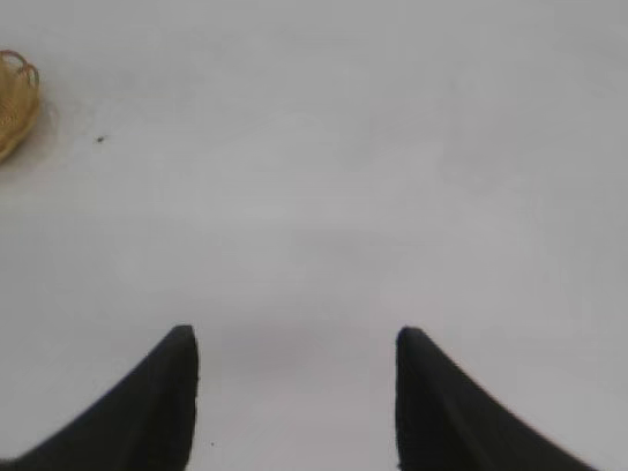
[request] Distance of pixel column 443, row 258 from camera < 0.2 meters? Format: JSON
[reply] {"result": false}
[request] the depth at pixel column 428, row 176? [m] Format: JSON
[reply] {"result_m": 0.419}
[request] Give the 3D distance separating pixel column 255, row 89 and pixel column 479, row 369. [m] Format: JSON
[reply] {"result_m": 0.267}
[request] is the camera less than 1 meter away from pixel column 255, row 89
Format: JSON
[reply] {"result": true}
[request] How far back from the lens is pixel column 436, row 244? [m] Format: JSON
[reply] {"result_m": 0.388}
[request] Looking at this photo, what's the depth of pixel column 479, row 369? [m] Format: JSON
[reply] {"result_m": 0.345}
